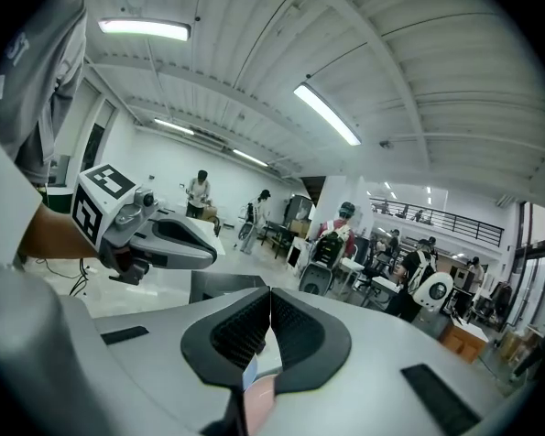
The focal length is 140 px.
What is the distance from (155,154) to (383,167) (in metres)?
6.117

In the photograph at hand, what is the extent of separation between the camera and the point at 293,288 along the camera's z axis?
234.4 cm

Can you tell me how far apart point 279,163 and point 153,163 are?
406.7 cm

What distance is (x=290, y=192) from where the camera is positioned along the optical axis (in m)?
5.649

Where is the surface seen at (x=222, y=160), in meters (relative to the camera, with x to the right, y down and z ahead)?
(-1.758, -2.009, 4.467)

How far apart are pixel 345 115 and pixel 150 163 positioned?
5.234 m

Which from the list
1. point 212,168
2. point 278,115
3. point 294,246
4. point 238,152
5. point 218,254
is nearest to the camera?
point 218,254

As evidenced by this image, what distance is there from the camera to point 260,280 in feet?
2.958

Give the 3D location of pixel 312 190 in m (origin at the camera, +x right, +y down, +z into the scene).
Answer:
(1.443, -0.970, 4.787)

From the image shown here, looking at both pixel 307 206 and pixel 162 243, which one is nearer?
pixel 162 243

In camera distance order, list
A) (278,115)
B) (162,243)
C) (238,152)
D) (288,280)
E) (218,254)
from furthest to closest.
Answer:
(238,152) → (288,280) → (278,115) → (218,254) → (162,243)

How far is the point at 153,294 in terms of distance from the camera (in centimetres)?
108.6

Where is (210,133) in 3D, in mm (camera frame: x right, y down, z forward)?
(-1866, -2558, 3567)

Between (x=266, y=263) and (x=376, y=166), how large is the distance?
3.203 meters

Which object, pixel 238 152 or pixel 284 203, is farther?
pixel 284 203

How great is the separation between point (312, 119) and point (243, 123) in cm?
156.9

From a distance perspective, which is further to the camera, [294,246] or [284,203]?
[284,203]

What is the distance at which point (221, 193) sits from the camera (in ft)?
15.420

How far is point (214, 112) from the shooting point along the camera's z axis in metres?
2.407

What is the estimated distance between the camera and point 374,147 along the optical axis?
1.936 meters

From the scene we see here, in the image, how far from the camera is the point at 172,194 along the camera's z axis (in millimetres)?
3936

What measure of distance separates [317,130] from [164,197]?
4737 millimetres

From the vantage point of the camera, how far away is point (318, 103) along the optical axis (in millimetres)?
1238
